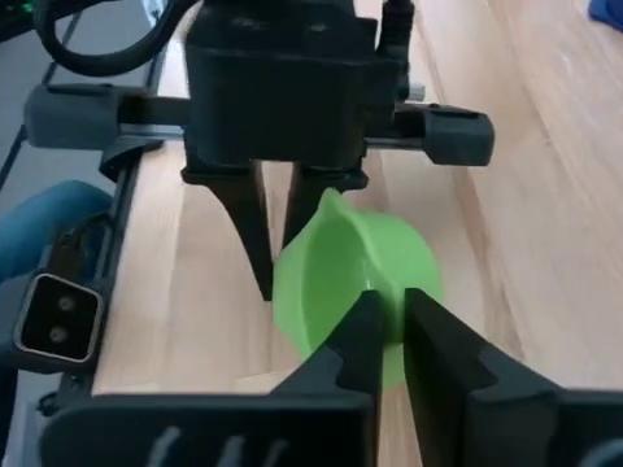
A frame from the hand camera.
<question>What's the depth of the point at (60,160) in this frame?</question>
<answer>74.5in</answer>
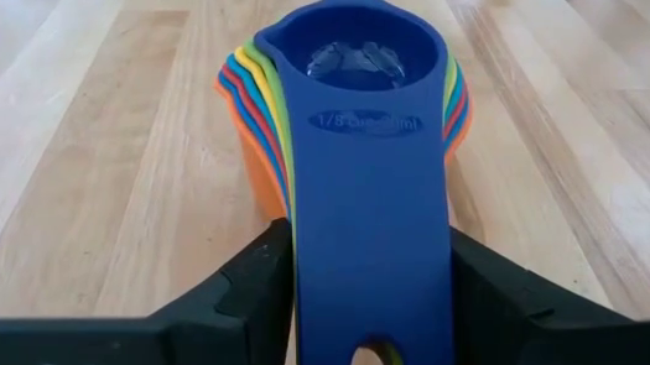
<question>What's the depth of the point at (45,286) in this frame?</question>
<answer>5.8in</answer>
